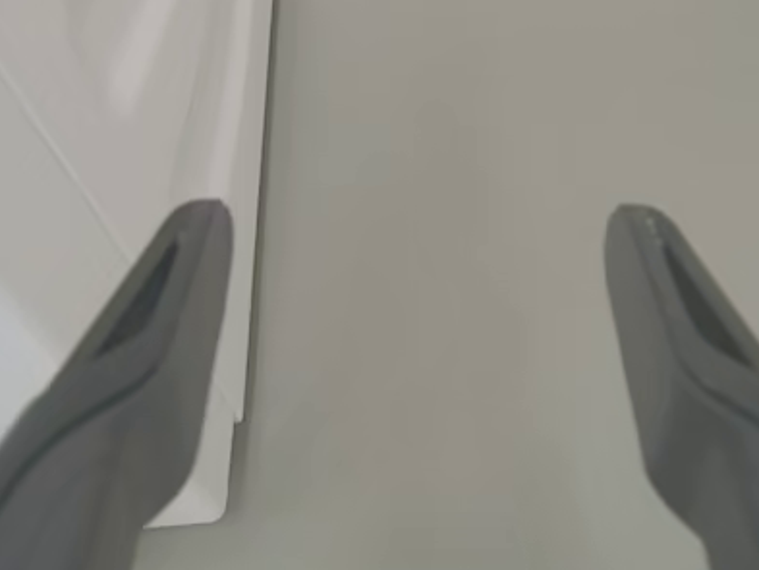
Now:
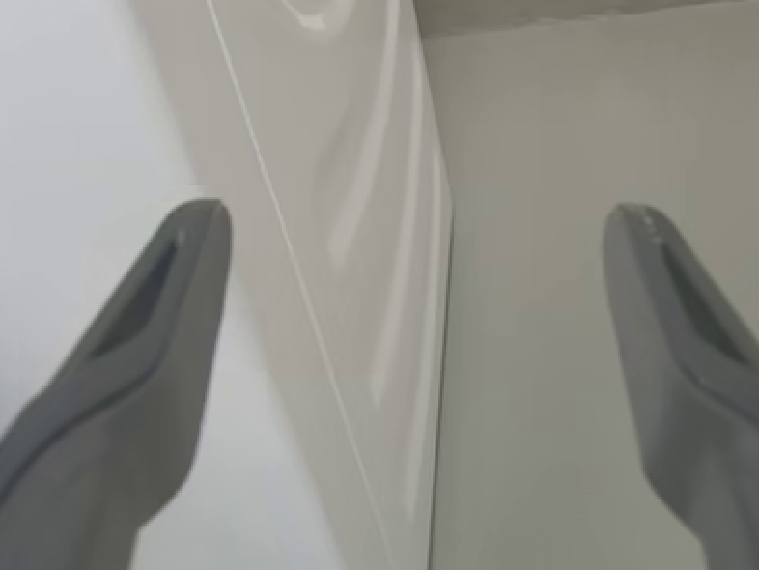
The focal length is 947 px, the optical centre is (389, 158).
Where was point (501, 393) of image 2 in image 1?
[342, 108]
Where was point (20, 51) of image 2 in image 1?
out of view
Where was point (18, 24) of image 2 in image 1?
out of view
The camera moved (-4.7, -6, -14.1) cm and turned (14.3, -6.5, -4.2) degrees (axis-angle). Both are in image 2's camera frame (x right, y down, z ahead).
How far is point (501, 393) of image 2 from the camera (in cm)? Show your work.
In image 1: (342, 108)
Lens distortion: small
Without the rotation = (342, 108) rotated by (-14.3, 6.5, 4.2) degrees = (445, 348)
Disparity in x = 445 - 501 = -56 px
Pixels from centre = 445 - 389 = 56 px
Depth = (focal length * move right - pixels from centre * move ahead) / disparity = (947 * (-4.7) - 56 * (-14.1)) / (-56) = (-4450.9 - (-789.6)) / (-56) = -3661.3 / (-56) = 65.4 cm
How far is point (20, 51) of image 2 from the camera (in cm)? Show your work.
In image 1: out of view, so can't triangulate
Depth ~ 24.9 cm
